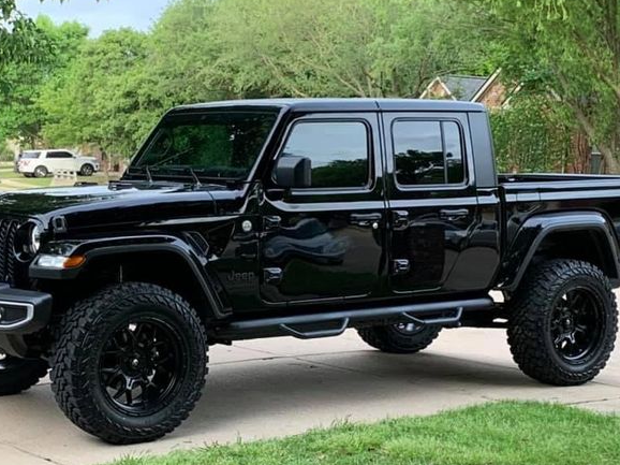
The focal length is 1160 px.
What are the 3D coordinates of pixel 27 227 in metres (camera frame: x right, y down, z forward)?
(-1.66, -0.03, 6.82)

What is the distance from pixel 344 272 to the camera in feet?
25.3

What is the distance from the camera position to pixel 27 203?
7.12 m

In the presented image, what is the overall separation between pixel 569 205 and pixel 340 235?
2.10 meters

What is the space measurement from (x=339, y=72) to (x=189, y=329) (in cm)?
4024

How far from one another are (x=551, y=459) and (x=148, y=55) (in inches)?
2067

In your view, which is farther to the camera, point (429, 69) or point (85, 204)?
point (429, 69)

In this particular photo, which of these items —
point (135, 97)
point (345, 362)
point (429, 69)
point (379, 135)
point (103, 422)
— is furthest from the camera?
point (135, 97)

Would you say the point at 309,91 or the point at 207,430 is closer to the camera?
the point at 207,430

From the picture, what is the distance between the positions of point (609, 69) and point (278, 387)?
781 inches

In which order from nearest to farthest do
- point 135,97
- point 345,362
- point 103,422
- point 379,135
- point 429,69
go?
point 103,422
point 379,135
point 345,362
point 429,69
point 135,97

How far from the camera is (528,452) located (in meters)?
6.26

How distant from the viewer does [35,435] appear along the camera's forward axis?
23.1 ft

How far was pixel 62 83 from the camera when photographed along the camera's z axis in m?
76.2

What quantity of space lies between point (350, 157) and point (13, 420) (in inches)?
111

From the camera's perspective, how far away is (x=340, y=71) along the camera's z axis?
4656cm

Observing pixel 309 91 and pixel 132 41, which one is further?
pixel 132 41

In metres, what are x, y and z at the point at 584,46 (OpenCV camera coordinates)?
(6.24, -4.23, 26.35)

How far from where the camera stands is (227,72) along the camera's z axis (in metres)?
51.0

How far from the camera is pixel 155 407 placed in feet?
22.7

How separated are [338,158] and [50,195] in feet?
6.36

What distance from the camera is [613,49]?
87.6ft

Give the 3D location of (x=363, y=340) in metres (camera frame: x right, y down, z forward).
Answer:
(0.50, 1.03, 10.97)
